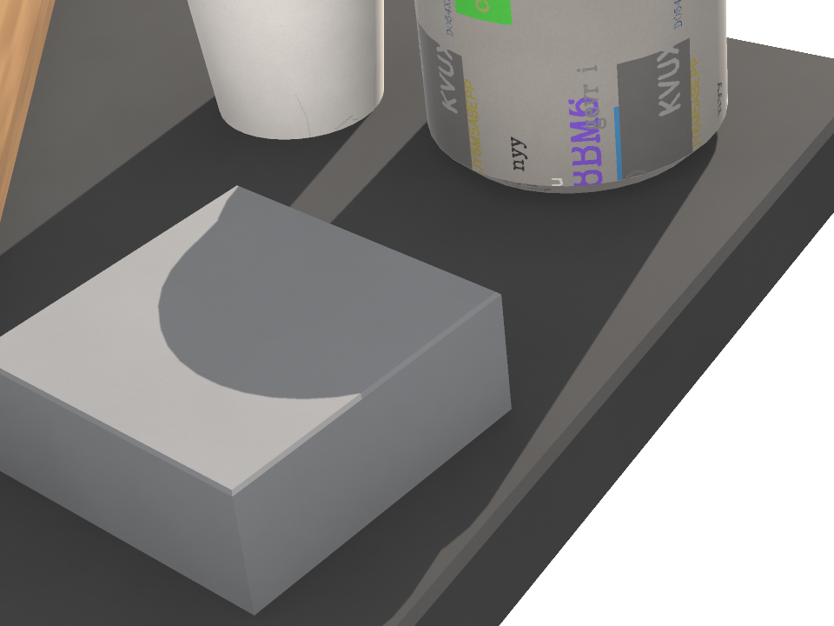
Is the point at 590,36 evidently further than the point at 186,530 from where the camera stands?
Yes

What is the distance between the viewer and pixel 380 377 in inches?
18.41

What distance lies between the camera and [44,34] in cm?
68.2

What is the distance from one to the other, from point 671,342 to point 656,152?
2.37 inches

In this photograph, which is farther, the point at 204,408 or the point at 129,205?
the point at 129,205

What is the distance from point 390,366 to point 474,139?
0.12 meters

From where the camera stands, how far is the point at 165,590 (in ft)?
1.54

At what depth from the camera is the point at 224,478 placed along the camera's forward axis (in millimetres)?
445

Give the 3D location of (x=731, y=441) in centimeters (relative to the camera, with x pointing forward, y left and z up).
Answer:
(186.6, -26.4, -10.7)

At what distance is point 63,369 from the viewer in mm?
481

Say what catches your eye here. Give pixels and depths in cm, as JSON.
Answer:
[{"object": "box", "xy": [249, 391], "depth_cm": 46.8}]

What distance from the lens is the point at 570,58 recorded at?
1.812 ft

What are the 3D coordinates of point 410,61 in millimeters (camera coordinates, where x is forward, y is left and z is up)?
(649, 2, 73)

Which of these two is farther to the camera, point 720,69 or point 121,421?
point 720,69

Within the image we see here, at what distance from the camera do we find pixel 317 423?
0.46 m

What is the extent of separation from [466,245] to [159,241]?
3.41 inches

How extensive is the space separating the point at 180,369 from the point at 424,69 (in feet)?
0.48

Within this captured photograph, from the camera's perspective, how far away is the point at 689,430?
1.88 m
